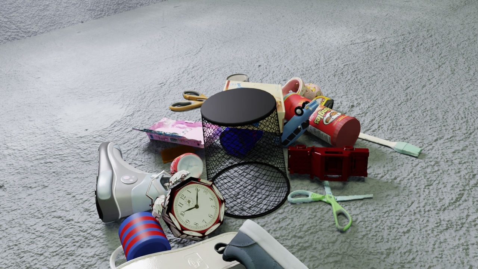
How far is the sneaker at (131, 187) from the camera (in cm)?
78.7
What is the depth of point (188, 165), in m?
0.73
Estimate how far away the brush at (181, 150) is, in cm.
89.6
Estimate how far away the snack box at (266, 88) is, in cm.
86.1
